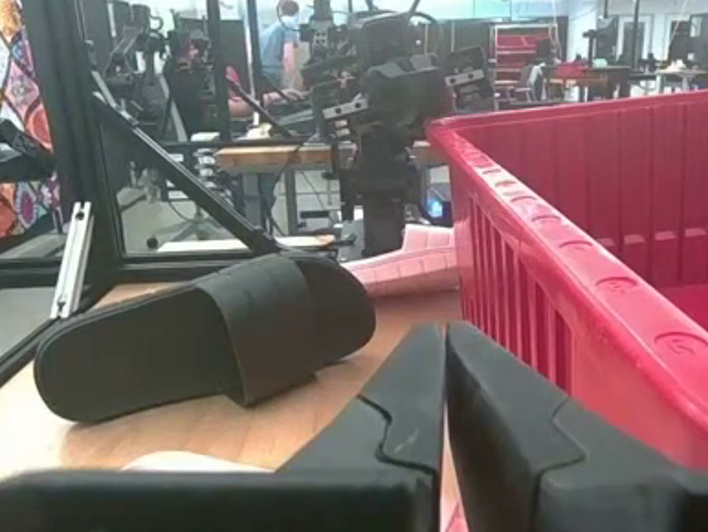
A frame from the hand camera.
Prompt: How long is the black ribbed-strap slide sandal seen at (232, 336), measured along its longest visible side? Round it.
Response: Around 0.26 m, longest side.

